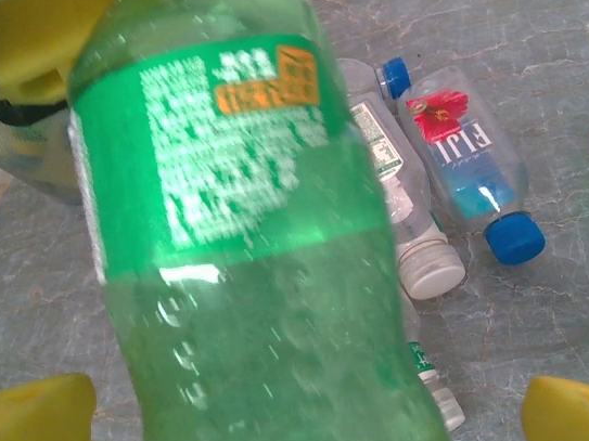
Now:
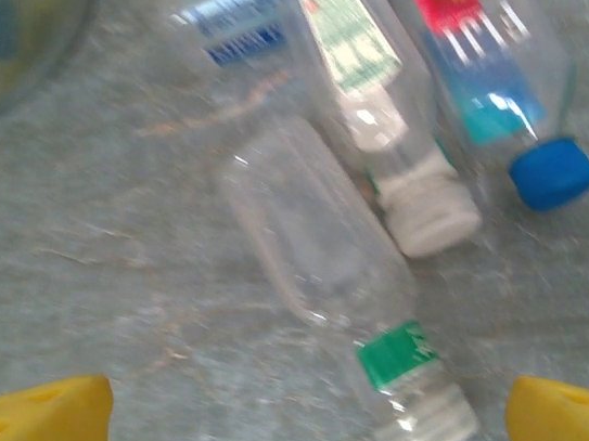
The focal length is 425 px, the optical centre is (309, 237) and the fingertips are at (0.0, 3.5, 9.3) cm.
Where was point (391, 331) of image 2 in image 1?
[400, 348]
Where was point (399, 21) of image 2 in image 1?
[404, 134]
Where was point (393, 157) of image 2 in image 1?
[401, 228]
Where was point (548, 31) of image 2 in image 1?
[504, 142]
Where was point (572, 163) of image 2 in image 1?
[525, 229]
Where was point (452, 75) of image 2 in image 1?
[442, 171]
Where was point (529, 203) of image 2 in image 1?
[500, 258]
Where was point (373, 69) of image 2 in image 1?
[386, 168]
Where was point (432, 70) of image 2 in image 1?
[428, 168]
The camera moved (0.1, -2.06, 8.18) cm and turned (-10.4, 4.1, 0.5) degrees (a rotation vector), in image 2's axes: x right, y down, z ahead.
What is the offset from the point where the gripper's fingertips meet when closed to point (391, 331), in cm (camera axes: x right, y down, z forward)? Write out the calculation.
In image 1: (400, 348)
Lens distortion: small
Corrected for the turn = (400, 348) rotated by (10.4, -4.1, -0.5) degrees = (367, 267)
Parallax in y = 267 - 331 = -64 px
Pixels from centre = 267 - 237 = 30 px
Depth = (focal length · move down - pixels from centre · move ahead) / parallax = (425 · (-2.06) - 30 · 8.18) / (-64) = (-875.5 - 245.4) / (-64) = -1120.9 / (-64) = 17.5 cm
Right of the camera = (x - centre x) · depth / focal length = (391 - 309) · 17.5 / 425 = 3.4 cm
Down from the camera = (y - centre y) · depth / focal length = (331 - 237) · 17.5 / 425 = 3.9 cm
From the fingertips = (right, down, depth) - fingertips = (3.4, 3.9, 17.5) - (0.0, 3.5, 9.3) = (3.4, 0.4, 8.2) cm
Between the fingers? no
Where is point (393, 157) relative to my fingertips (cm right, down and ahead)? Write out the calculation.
In image 1: (401, 228)
Lens distortion: small
Corrected for the turn = (401, 228) rotated by (10.4, -4.1, -0.5) degrees = (371, 150)
Parallax in x = 371 - 393 = -22 px
Pixels from centre = 371 - 309 = 62 px
Depth = (focal length · move right - pixels from centre · move ahead) / parallax = (425 · 0.1 - 62 · 8.18) / (-22) = (42.5 - 507.16) / (-22) = -464.66 / (-22) = 21.1 cm
Right of the camera = (x - centre x) · depth / focal length = (393 - 309) · 21.1 / 425 = 4.2 cm
Down from the camera = (y - centre y) · depth / focal length = (157 - 237) · 21.1 / 425 = -4.0 cm
From the fingertips = (right, down, depth) - fingertips = (4.2, -4.0, 21.1) - (0.0, 3.5, 9.3) = (4.2, -7.5, 11.8) cm
Between the fingers? no
